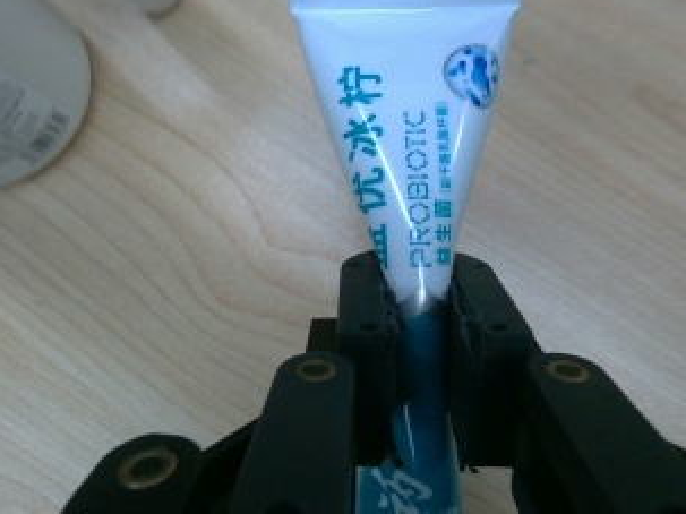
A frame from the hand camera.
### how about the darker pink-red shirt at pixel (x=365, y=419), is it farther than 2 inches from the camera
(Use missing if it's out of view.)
missing

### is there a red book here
No.

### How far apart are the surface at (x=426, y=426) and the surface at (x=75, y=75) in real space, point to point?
Best guess: 6.1 inches.

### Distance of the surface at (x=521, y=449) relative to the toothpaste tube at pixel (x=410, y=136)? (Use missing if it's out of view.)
Roughly 2.0 inches.

